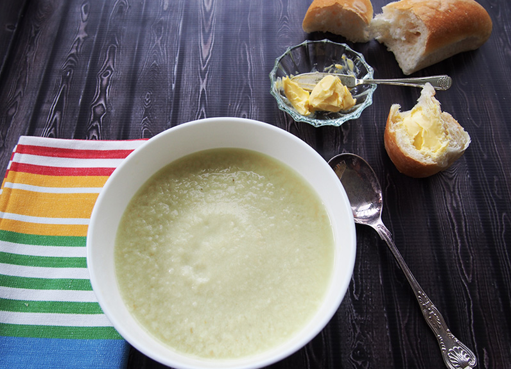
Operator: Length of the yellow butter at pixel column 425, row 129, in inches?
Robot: Around 1.7 in.
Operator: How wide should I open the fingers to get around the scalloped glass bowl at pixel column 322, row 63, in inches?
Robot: Around 3.9 in.
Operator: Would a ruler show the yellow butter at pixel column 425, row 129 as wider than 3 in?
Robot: No.
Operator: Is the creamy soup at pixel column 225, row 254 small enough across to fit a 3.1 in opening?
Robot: No.
